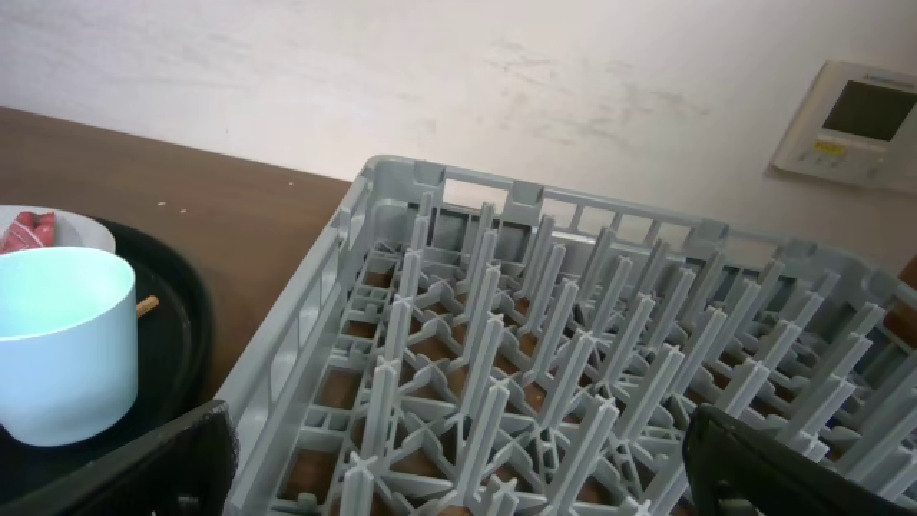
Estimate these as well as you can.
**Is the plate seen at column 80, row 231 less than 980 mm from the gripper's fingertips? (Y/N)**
Y

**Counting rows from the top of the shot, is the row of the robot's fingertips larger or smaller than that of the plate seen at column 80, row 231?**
larger

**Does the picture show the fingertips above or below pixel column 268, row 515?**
above

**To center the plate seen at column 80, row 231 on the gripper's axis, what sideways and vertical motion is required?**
309 mm to the left, then 67 mm down

